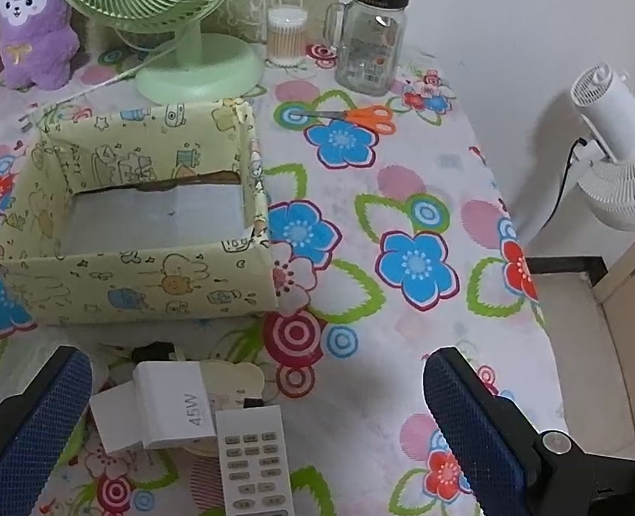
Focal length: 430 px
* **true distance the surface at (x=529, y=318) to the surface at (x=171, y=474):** 33.0 centimeters
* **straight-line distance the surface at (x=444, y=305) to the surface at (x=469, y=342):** 4.0 centimeters
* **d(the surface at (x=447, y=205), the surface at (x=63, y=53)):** 53.1 centimeters
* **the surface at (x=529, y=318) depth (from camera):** 36.7 centimeters
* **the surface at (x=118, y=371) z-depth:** 29.9 centimeters
